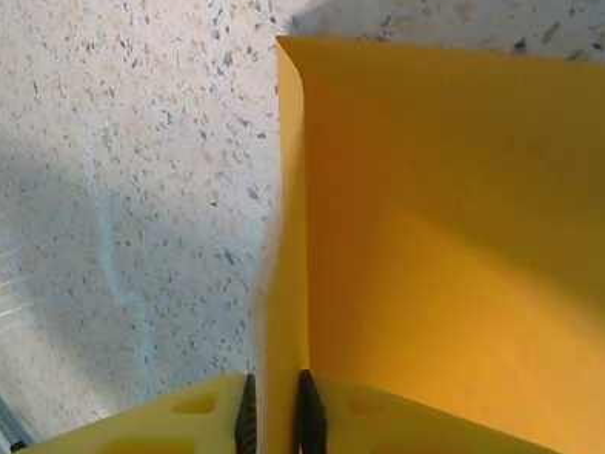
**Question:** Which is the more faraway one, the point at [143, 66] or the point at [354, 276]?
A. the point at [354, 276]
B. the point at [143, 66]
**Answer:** B. the point at [143, 66]

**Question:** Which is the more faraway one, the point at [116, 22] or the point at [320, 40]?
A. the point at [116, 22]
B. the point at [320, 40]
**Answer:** A. the point at [116, 22]

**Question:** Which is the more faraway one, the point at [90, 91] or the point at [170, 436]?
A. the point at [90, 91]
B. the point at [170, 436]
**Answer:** A. the point at [90, 91]

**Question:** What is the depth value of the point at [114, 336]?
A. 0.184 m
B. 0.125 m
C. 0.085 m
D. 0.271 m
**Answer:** D. 0.271 m

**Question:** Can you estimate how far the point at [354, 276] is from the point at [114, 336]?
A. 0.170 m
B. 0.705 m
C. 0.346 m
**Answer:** A. 0.170 m

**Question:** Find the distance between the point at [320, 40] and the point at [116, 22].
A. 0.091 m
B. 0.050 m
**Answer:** A. 0.091 m

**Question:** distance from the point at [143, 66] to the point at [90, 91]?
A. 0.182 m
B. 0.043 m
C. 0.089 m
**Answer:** B. 0.043 m

